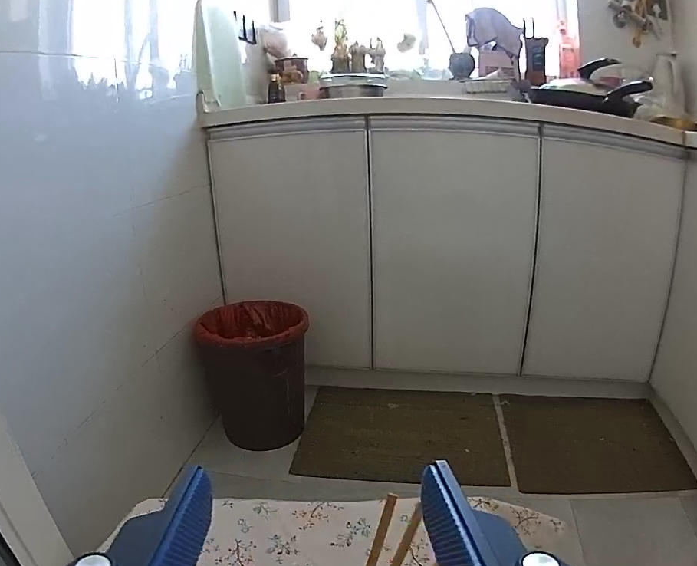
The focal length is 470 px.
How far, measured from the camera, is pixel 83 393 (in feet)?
2.22

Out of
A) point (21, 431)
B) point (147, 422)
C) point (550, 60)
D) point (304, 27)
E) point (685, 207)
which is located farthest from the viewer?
point (304, 27)

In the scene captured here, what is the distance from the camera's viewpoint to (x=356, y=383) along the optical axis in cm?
130.3

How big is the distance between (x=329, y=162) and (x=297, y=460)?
702 millimetres

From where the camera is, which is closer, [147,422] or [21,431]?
[21,431]

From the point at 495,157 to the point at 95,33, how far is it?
34.28 inches

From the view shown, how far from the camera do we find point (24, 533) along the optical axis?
37.9 centimetres

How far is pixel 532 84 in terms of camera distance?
1.39 m

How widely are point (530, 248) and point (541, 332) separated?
0.23 m

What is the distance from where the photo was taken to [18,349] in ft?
1.76

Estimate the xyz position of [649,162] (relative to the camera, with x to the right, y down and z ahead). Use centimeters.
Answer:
(73.4, -32.3, 96.6)

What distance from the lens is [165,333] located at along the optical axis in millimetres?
954

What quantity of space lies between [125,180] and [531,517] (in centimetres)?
88.3

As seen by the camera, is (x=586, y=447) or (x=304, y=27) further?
(x=304, y=27)

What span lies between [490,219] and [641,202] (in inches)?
15.84

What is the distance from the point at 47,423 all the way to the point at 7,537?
257mm

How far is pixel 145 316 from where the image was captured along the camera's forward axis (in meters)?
0.88

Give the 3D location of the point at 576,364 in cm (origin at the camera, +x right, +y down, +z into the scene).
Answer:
(62.5, 20.2, 117.0)

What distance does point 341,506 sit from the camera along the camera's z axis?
0.54 m

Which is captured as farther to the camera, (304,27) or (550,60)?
(304,27)

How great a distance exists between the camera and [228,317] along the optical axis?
1148mm

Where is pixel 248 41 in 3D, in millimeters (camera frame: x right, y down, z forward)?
(-303, -796, 1366)

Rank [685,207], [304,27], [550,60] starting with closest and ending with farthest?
[685,207], [550,60], [304,27]
